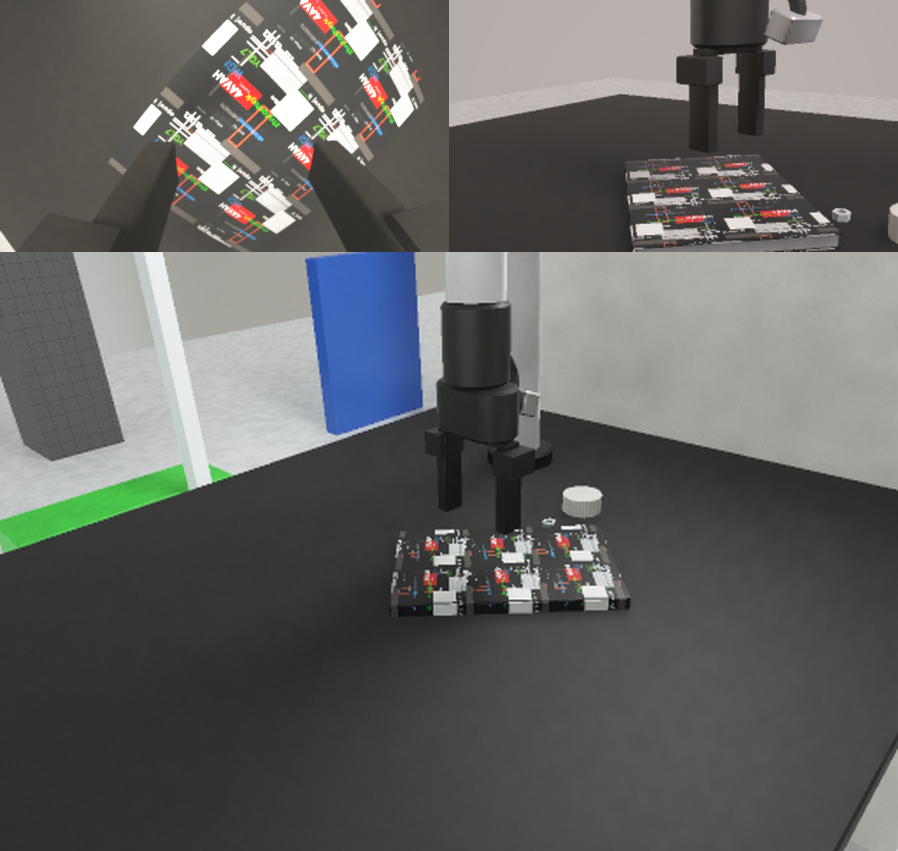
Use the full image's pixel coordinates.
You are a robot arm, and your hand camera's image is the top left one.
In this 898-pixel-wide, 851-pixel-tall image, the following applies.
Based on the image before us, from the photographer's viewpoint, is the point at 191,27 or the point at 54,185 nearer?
the point at 191,27

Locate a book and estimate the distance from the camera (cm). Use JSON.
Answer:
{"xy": [276, 111], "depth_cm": 13.7}

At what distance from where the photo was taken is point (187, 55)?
0.445 ft

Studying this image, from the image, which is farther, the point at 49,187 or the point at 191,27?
the point at 49,187

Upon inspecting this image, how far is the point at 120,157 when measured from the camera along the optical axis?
0.148 metres

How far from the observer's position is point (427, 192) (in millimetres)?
187

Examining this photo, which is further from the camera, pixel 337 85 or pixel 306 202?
pixel 306 202

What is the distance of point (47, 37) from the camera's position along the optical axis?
0.410 feet

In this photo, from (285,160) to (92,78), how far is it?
150mm

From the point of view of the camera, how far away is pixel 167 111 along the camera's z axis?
13.6 cm

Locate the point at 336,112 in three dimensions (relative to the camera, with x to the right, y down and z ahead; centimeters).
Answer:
(7.6, -0.9, 13.7)

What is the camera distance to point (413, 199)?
0.619ft

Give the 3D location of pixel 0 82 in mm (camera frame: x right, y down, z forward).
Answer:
(-218, -43, 134)

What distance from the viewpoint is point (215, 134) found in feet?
0.466

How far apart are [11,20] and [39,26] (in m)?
0.044

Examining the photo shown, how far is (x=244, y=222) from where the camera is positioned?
171 millimetres

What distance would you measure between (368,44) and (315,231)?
178mm

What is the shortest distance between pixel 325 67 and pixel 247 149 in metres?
0.074
